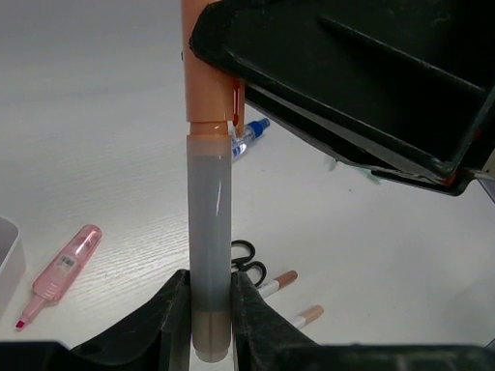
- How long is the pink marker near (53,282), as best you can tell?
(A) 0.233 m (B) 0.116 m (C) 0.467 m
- (B)
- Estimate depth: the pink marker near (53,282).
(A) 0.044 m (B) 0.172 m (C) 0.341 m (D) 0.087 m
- (C)
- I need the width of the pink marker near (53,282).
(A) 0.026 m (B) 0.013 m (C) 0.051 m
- (A)
